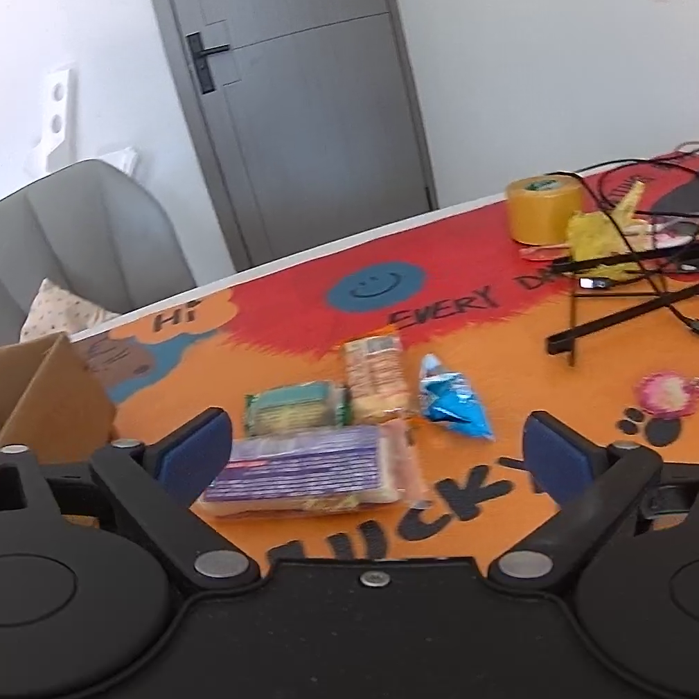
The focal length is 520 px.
What would you say the width of the blue packet is in m?
Answer:
0.027 metres
the depth at the yellow tape roll in m?
Answer:
0.462 metres
